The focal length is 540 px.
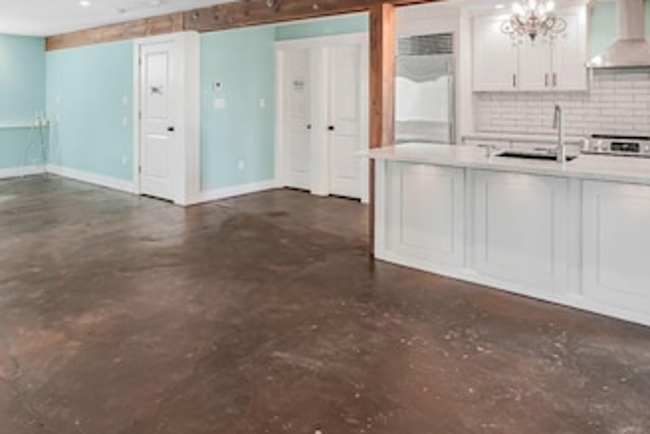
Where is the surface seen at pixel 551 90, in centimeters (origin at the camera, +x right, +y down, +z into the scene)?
(240, -137, 561)

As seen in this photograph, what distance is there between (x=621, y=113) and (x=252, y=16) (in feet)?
12.8

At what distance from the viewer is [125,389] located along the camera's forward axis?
264 centimetres

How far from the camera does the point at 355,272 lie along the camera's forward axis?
14.2ft

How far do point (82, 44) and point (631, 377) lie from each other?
26.6 feet

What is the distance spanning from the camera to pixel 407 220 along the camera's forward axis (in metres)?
4.43

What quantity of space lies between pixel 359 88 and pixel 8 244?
4.49 m

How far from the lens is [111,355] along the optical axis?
296 cm

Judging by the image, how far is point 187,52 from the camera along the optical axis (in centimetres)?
640

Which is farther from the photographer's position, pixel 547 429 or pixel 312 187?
pixel 312 187

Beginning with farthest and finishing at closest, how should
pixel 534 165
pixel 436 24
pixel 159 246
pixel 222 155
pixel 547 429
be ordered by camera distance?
1. pixel 222 155
2. pixel 436 24
3. pixel 159 246
4. pixel 534 165
5. pixel 547 429

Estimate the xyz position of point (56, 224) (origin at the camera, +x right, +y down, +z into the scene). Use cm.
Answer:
(-287, 5, 573)

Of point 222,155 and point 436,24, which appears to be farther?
point 222,155

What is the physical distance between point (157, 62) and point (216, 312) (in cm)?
448

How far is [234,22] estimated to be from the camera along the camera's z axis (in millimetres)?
5637

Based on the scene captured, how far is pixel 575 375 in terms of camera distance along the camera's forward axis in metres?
2.80

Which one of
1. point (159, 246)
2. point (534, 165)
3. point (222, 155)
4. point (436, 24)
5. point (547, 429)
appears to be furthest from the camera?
point (222, 155)

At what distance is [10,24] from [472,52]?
6.36 metres

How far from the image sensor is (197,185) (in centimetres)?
693

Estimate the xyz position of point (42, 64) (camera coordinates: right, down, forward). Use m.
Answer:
(-4.83, -2.63, 8.79)

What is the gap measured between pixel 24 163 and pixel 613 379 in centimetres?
901

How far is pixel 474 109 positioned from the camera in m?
6.20

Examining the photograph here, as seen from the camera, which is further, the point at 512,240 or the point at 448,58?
the point at 448,58
